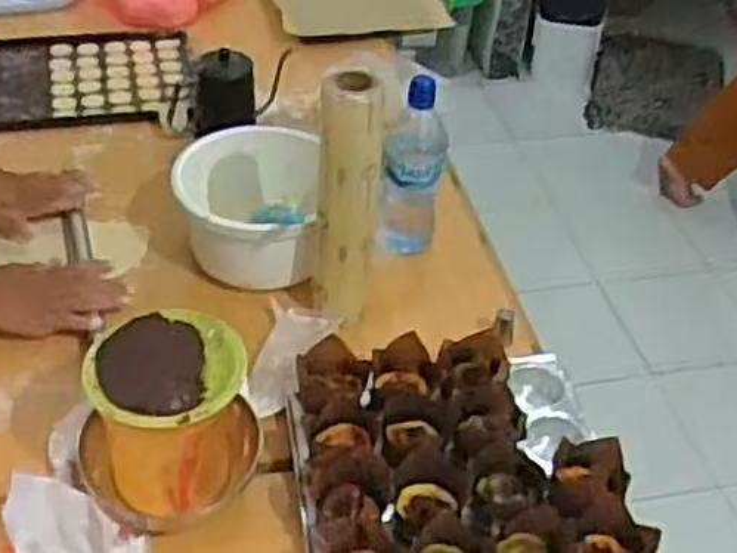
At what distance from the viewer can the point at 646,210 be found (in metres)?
2.487

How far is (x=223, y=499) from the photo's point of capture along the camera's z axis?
0.960 meters

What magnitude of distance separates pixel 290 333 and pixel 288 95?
0.509 meters

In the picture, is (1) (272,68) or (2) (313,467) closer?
(2) (313,467)

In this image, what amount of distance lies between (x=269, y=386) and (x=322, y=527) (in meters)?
0.201

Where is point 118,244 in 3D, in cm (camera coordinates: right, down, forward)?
(-30.9, -3.9, 124.7)

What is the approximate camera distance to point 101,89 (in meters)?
1.497

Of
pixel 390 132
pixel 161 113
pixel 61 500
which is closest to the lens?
pixel 61 500

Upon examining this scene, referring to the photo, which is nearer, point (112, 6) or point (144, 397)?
point (144, 397)

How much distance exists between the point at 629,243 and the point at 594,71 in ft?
2.036

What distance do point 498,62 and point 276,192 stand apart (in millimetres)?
1641

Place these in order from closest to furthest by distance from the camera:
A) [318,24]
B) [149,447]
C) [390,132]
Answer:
[149,447]
[390,132]
[318,24]

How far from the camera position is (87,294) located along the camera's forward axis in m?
1.131

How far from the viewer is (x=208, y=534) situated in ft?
3.085

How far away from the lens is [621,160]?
2.521 m

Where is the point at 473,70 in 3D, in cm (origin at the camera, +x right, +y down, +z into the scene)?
(29.5, -57.9, 284.4)

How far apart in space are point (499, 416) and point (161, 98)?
2.536ft

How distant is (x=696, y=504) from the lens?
193.0 centimetres

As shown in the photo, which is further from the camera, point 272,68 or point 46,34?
point 46,34

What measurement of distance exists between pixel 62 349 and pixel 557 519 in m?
0.569

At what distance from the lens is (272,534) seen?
37.42 inches

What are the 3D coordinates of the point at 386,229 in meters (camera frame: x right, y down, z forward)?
(0.022, -0.057, 1.237)

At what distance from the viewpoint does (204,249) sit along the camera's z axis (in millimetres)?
1169
